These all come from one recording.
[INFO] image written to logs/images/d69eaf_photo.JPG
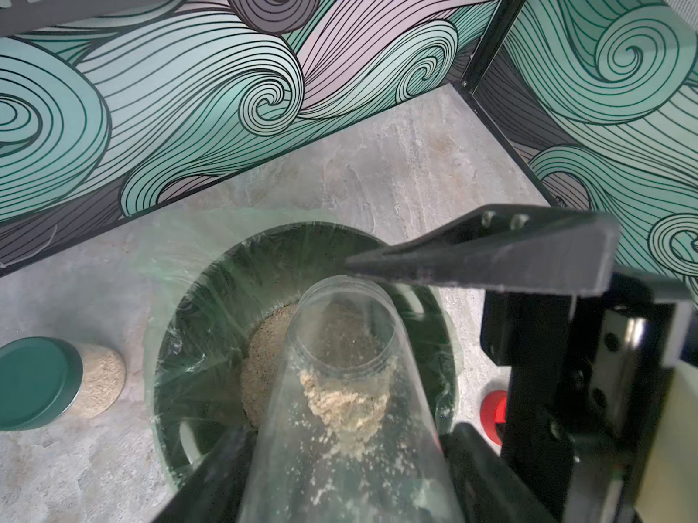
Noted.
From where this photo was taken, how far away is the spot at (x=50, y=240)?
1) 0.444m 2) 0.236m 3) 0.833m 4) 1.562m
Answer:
1
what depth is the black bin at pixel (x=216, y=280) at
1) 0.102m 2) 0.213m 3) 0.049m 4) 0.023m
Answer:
2
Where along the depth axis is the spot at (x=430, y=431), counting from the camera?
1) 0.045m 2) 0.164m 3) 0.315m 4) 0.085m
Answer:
4
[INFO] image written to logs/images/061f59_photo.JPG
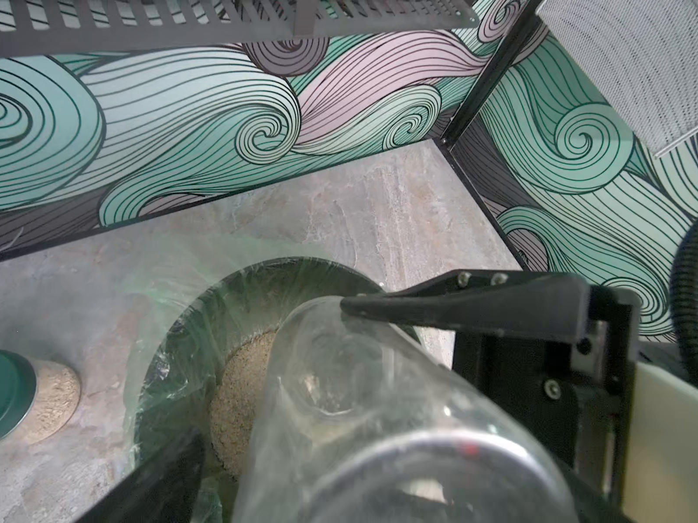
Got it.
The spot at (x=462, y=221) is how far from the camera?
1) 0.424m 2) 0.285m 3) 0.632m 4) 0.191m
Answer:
3
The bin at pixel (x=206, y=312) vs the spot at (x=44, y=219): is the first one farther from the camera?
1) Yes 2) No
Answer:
2
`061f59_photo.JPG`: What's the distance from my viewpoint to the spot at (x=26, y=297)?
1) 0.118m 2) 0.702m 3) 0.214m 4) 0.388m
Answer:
4
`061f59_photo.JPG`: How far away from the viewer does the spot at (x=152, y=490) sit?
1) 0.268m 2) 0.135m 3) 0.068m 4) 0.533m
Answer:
3
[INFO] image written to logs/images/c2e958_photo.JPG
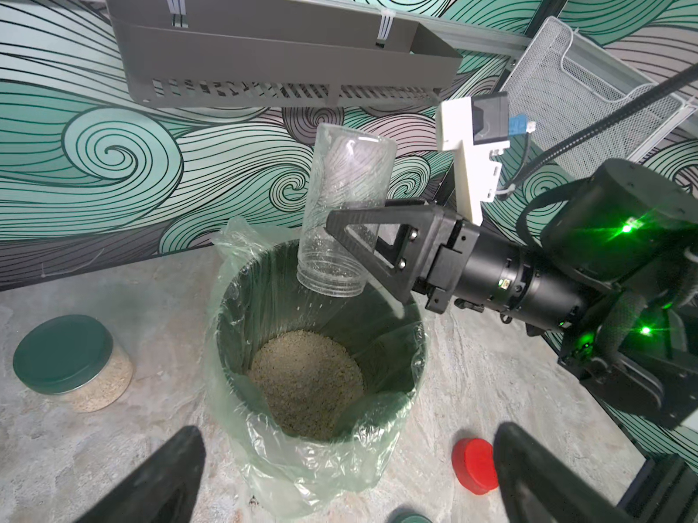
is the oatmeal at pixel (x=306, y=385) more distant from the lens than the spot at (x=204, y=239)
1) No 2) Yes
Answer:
1
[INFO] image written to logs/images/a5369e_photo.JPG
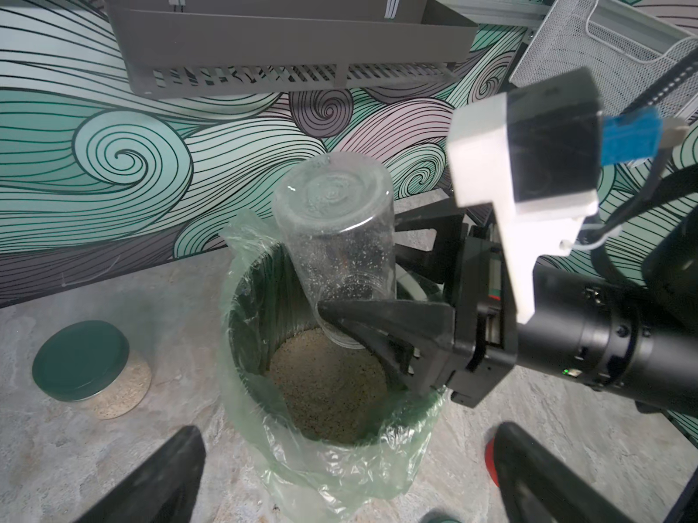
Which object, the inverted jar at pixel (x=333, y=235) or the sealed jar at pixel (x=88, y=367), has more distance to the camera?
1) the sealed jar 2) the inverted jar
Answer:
1
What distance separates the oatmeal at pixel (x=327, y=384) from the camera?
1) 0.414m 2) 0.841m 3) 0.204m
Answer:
1
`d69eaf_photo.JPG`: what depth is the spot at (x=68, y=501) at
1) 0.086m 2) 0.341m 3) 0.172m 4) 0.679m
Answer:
2
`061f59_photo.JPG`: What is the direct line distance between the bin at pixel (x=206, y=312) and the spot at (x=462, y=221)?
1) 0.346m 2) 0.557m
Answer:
2
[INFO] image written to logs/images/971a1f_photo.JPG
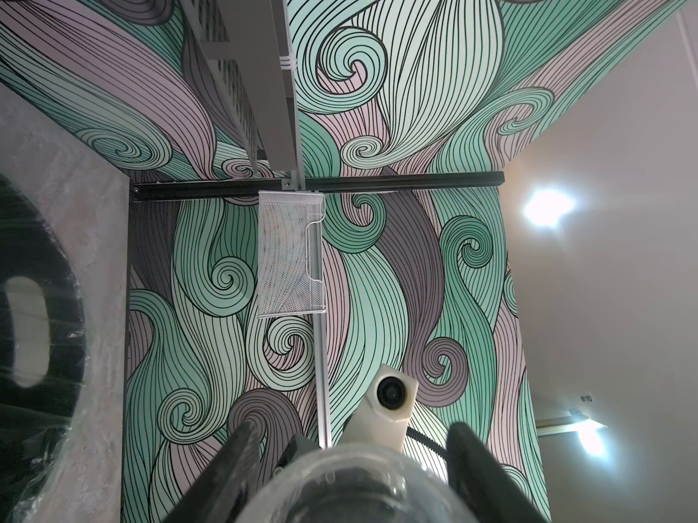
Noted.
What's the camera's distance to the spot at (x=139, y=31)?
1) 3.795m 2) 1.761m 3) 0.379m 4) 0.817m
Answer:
3
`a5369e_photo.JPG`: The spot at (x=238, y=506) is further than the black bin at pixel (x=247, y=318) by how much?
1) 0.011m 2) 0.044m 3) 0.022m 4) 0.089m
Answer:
4
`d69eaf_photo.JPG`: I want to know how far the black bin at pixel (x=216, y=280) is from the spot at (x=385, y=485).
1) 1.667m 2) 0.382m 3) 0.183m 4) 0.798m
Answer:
3
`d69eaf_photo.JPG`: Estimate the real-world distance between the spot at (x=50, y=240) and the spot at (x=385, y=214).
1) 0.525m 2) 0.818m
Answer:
1
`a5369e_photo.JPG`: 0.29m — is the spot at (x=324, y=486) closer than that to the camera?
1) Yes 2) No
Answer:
1
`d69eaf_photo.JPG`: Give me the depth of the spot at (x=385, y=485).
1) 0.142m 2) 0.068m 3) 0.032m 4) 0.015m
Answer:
2
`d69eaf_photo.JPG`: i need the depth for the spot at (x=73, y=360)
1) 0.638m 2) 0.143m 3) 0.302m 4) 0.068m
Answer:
3
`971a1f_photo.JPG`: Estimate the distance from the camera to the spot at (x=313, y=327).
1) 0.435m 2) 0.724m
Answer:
2
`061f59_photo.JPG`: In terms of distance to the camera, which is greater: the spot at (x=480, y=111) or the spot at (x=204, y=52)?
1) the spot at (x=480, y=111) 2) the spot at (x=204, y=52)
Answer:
1
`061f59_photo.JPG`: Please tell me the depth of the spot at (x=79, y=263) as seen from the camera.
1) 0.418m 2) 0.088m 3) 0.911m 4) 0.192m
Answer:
1
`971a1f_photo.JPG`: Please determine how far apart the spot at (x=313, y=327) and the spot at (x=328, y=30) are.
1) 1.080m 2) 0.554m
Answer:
2
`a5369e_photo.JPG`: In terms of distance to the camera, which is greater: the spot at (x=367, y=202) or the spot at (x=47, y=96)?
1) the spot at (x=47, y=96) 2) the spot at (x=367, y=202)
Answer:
1
